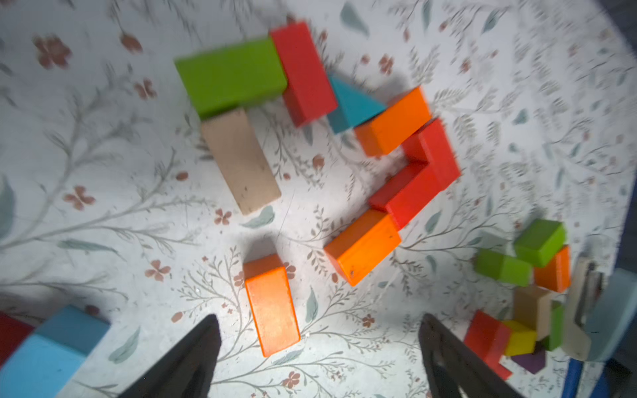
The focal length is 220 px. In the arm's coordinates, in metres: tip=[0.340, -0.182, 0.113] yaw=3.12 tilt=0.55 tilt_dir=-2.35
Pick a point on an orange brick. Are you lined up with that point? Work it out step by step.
Orange brick: pixel (272, 303)
Where the gripper would land: (279, 265)
Gap right in the picture ≈ -0.006 m
Gap up in the picture ≈ -0.025 m
Picture right, in the arm's axes = (cos(yaw), sin(yaw)) = (cos(3.12), sin(3.12)) = (-1.000, 0.022)
Picture up, in the arm's axes = (-sin(yaw), cos(yaw)) = (-0.022, -1.000)
Move = gap right × picture right + gap up × picture up = -0.006 × (-1.000, 0.022) + (-0.025) × (-0.022, -1.000) = (0.007, 0.025) m
Target = tip + move = (0.340, -0.182) + (0.007, 0.025) = (0.347, -0.157) m
Length of the move = √(0.007² + 0.025²) = 0.026 m
Lined up (within 0.02 m)? 0.026 ≥ 0.02, so no
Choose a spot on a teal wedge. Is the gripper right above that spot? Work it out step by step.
Teal wedge: pixel (355, 103)
Where the gripper would land: (279, 265)
Gap right in the picture ≈ 0.059 m
Gap up in the picture ≈ 0.112 m
Picture right, in the arm's axes = (cos(yaw), sin(yaw)) = (cos(3.12), sin(3.12)) = (-1.000, 0.022)
Picture up, in the arm's axes = (-sin(yaw), cos(yaw)) = (-0.022, -1.000)
Move = gap right × picture right + gap up × picture up = 0.059 × (-1.000, 0.022) + 0.112 × (-0.022, -1.000) = (-0.061, -0.111) m
Target = tip + move = (0.340, -0.182) + (-0.061, -0.111) = (0.279, -0.293) m
Length of the move = √((-0.061)² + (-0.111)²) = 0.127 m
Lined up (within 0.02 m)? 0.127 ≥ 0.02, so no
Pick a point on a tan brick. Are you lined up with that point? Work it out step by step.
Tan brick: pixel (241, 159)
Where the gripper would land: (279, 265)
Gap right in the picture ≈ -0.025 m
Gap up in the picture ≈ 0.070 m
Picture right, in the arm's axes = (cos(yaw), sin(yaw)) = (cos(3.12), sin(3.12)) = (-1.000, 0.022)
Picture up, in the arm's axes = (-sin(yaw), cos(yaw)) = (-0.022, -1.000)
Move = gap right × picture right + gap up × picture up = -0.025 × (-1.000, 0.022) + 0.070 × (-0.022, -1.000) = (0.023, -0.071) m
Target = tip + move = (0.340, -0.182) + (0.023, -0.071) = (0.363, -0.253) m
Length of the move = √(0.023² + (-0.071)²) = 0.075 m
Lined up (within 0.02 m)? 0.075 ≥ 0.02, so no
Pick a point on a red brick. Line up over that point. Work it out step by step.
Red brick: pixel (303, 72)
Where the gripper would land: (279, 265)
Gap right in the picture ≈ 0.017 m
Gap up in the picture ≈ 0.126 m
Picture right, in the arm's axes = (cos(yaw), sin(yaw)) = (cos(3.12), sin(3.12)) = (-1.000, 0.022)
Picture up, in the arm's axes = (-sin(yaw), cos(yaw)) = (-0.022, -1.000)
Move = gap right × picture right + gap up × picture up = 0.017 × (-1.000, 0.022) + 0.126 × (-0.022, -1.000) = (-0.020, -0.126) m
Target = tip + move = (0.340, -0.182) + (-0.020, -0.126) = (0.320, -0.308) m
Length of the move = √((-0.020)² + (-0.126)²) = 0.128 m
Lined up before moving (within 0.02 m)? 0.128 ≥ 0.02, so no
